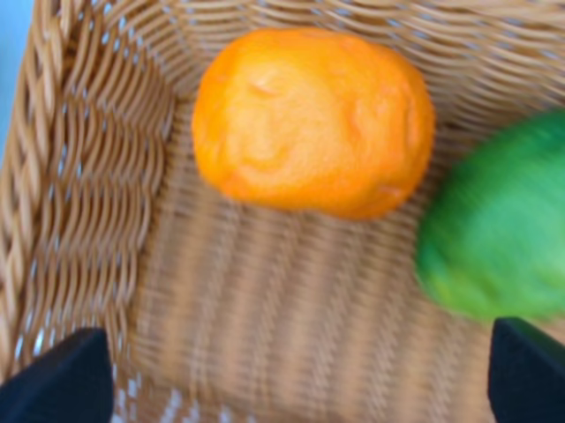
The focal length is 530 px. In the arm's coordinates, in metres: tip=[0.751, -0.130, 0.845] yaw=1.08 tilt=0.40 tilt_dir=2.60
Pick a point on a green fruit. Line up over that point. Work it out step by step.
Green fruit: at (491, 253)
Spot straight below the gripper: (286, 285)
Gap right in the image ≈ 0.064 m
Gap up in the image ≈ 0.018 m
Image right, in the arm's axes = (cos(yaw), sin(yaw)) = (cos(1.08), sin(1.08)) = (0.471, 0.882)
Image up, in the arm's axes = (-sin(yaw), cos(yaw)) = (-0.882, 0.471)
Move = gap right × image right + gap up × image up = 0.064 × (0.471, 0.882) + 0.018 × (-0.882, 0.471) = (0.014, 0.065) m
Goal = tip + move = (0.751, -0.130) + (0.014, 0.065) = (0.765, -0.065) m
Length of the move = √(0.014² + 0.065²) = 0.066 m
Lined up to begin with (within 0.02 m)? 0.066 ≥ 0.02, so no
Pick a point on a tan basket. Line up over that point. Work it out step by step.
Tan basket: at (240, 312)
Spot straight below the gripper: (286, 285)
Gap right in the image ≈ -0.021 m
Gap up in the image ≈ -0.011 m
Image right, in the arm's axes = (cos(yaw), sin(yaw)) = (cos(1.08), sin(1.08)) = (0.471, 0.882)
Image up, in the arm's axes = (-sin(yaw), cos(yaw)) = (-0.882, 0.471)
Move = gap right × image right + gap up × image up = -0.021 × (0.471, 0.882) + (-0.011) × (-0.882, 0.471) = (0.000, -0.024) m
Goal = tip + move = (0.751, -0.130) + (0.000, -0.024) = (0.751, -0.154) m
Length of the move = √(0.000² + (-0.024)²) = 0.024 m
Lined up to begin with (within 0.02 m)? 0.024 ≥ 0.02, so no
